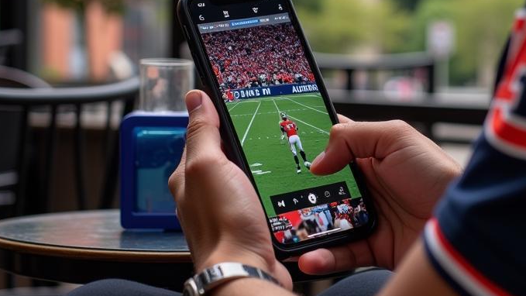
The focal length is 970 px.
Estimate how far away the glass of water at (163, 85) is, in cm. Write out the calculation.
Opposite edges: (140, 85), (194, 85)
Physical span ≈ 9.1 cm
Span in the image = 194 - 140 = 54 px
Depth = focal length * physical span / span in the image = 970 * 9.1 / 54 = 163.5 cm
